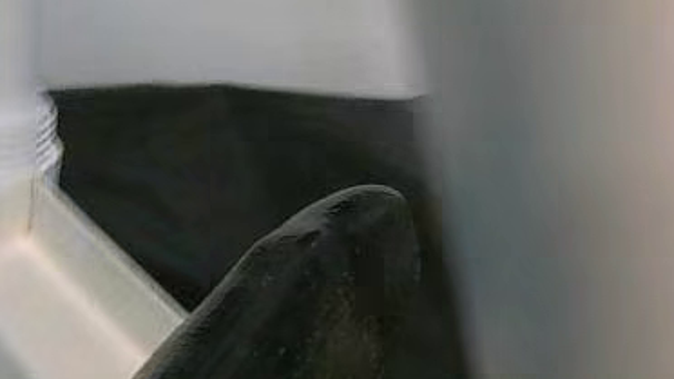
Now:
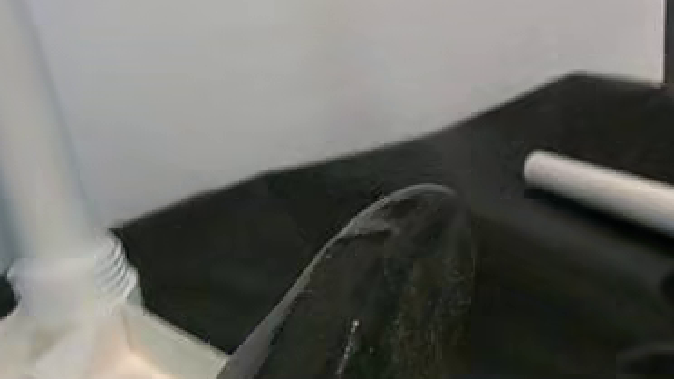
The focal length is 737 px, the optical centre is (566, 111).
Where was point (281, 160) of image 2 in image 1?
[245, 76]
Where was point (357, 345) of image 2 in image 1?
on the gripper
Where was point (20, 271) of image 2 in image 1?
out of view
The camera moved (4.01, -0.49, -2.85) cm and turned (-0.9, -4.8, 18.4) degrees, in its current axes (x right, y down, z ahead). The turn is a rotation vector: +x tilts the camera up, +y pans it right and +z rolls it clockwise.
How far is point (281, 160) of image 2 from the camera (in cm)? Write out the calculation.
In image 1: (245, 76)
Lens distortion: small
Without the rotation = (245, 76) rotated by (0.9, 4.8, -18.4) degrees = (318, 156)
Parallax in x = 318 - 281 = 37 px
Pixels from centre = 318 - 566 = -248 px
Depth = (focal length × move right - pixels from centre × move ahead) / parallax = (737 × 4.01 - (-248) × (-2.85)) / 37 = (2955.37 - 706.8) / 37 = 2248.57 / 37 = 60.8 cm
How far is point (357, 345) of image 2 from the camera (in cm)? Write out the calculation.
In image 1: it moves with the camera, so can't triangulate
Depth by eye ≈ 6.5 cm
